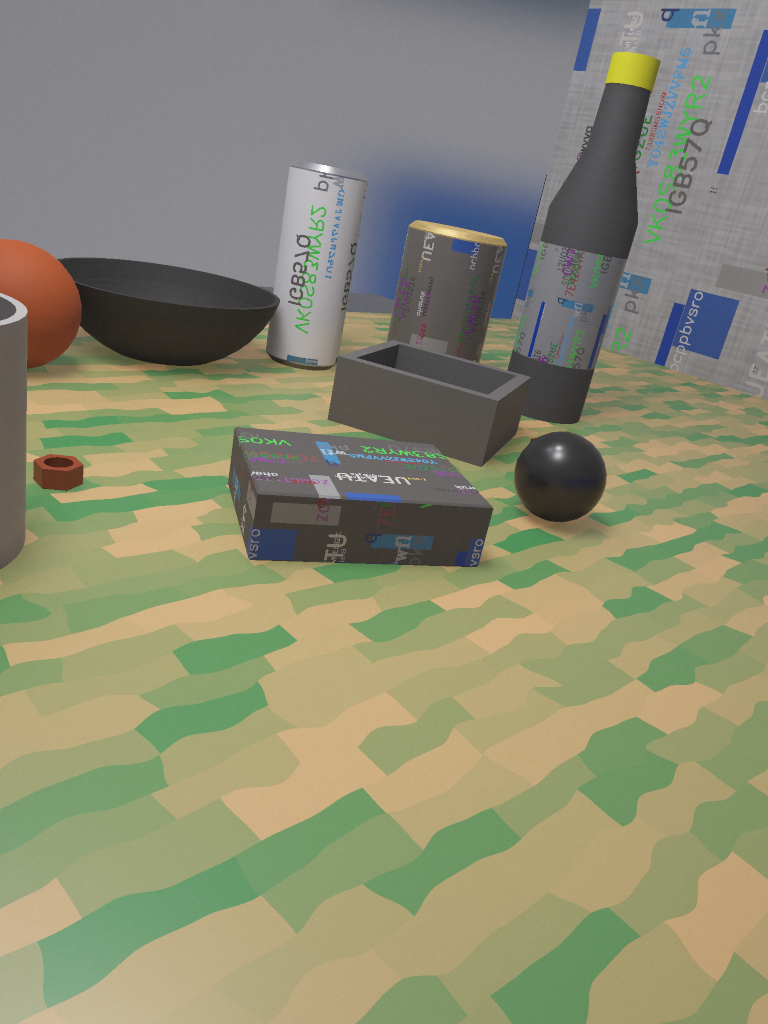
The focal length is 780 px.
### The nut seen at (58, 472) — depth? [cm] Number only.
30.1

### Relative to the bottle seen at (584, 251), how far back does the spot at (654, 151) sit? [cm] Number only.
35.4

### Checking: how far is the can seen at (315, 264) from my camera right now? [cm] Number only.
52.3

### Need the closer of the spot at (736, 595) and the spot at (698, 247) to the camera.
spot at (736, 595)

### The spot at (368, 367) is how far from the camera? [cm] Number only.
43.6

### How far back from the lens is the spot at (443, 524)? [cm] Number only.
29.7

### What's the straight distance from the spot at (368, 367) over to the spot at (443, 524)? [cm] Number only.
16.6

